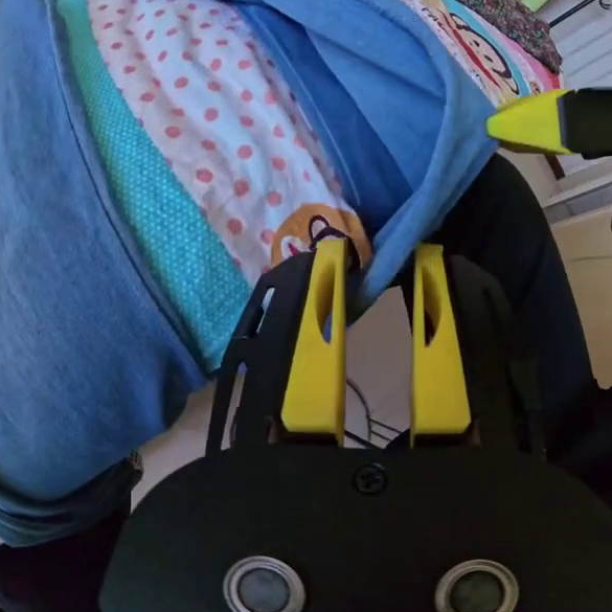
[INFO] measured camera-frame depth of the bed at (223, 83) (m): 0.134
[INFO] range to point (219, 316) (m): 0.143
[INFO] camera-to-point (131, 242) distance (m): 0.114
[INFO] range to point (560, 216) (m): 1.102
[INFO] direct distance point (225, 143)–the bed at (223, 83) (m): 0.042
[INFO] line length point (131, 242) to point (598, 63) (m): 2.255
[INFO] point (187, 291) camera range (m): 0.130
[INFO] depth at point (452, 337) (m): 0.076
